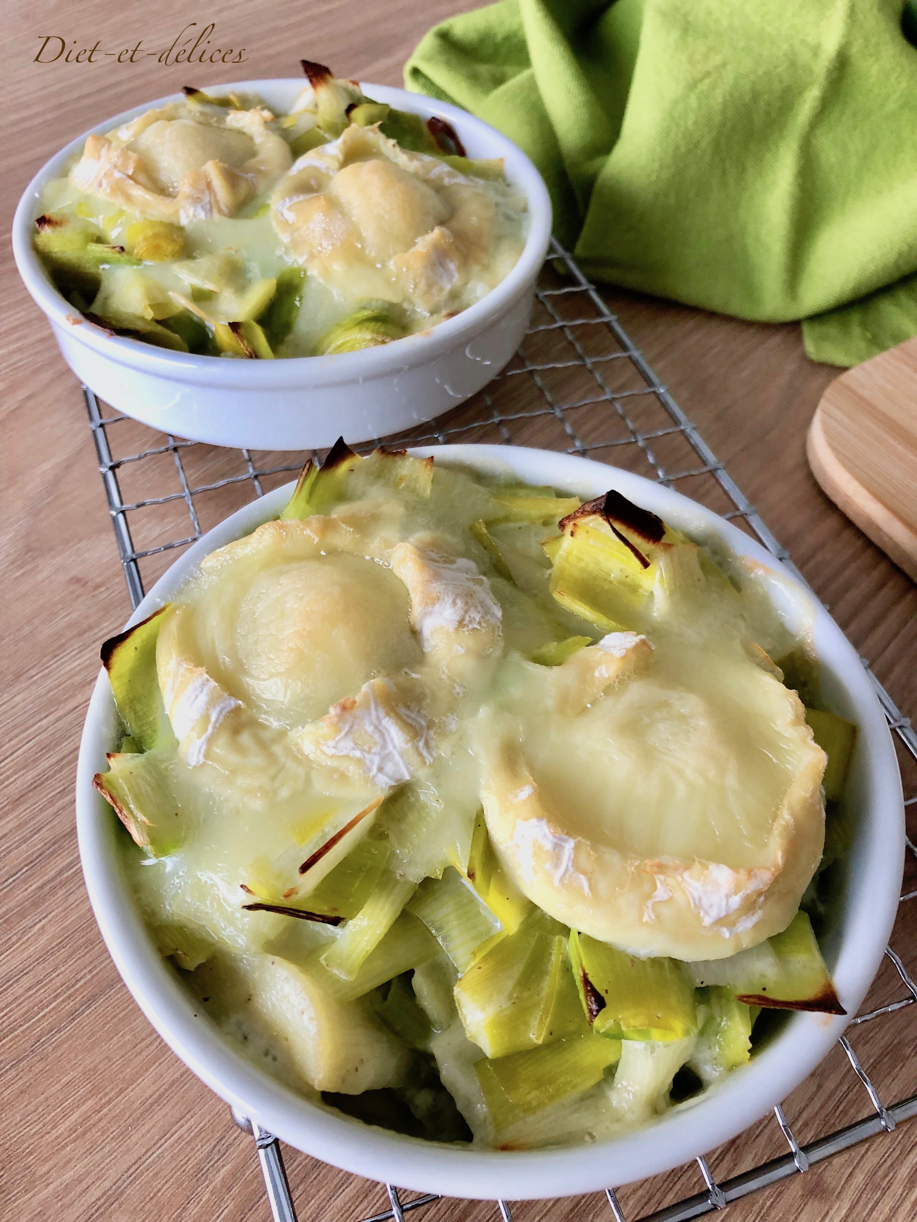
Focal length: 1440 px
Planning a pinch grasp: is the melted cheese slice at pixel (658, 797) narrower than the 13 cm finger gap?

Yes

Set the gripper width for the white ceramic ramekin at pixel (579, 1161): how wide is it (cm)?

13.9 cm

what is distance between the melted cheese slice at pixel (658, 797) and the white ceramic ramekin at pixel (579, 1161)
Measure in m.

0.062 m

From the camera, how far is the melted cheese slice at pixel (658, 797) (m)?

0.252 m

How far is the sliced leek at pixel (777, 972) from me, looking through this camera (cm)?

25.5 cm

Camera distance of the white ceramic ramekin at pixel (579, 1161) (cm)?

23.9 cm

